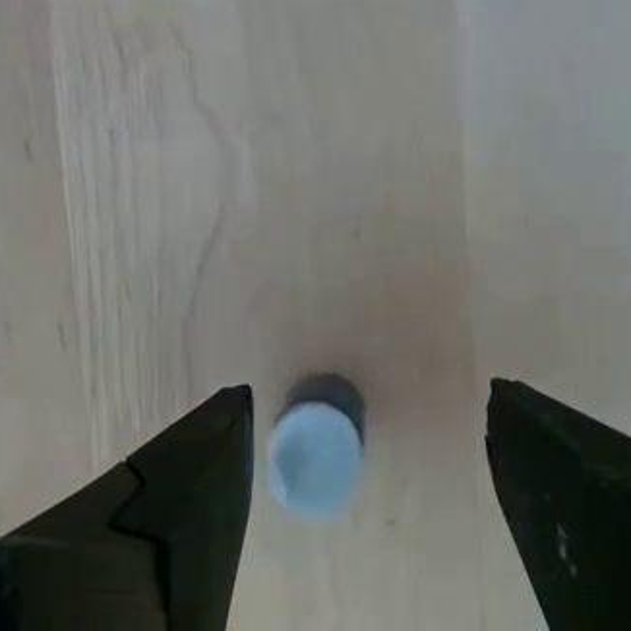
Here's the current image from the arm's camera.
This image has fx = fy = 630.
finger alignment to the pale cap seen at (316, 455): 0.3 inches left, 0.4 inches down.
the pale cap seen at (316, 455) camera depth: 4.4 inches.
